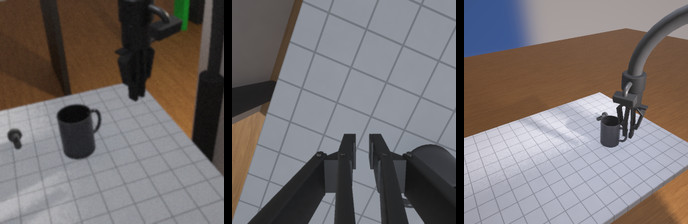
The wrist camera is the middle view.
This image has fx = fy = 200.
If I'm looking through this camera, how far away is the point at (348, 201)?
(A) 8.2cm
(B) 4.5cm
(A)
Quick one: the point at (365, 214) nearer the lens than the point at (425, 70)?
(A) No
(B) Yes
(A)
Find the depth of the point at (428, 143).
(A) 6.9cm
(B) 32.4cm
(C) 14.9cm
(B)
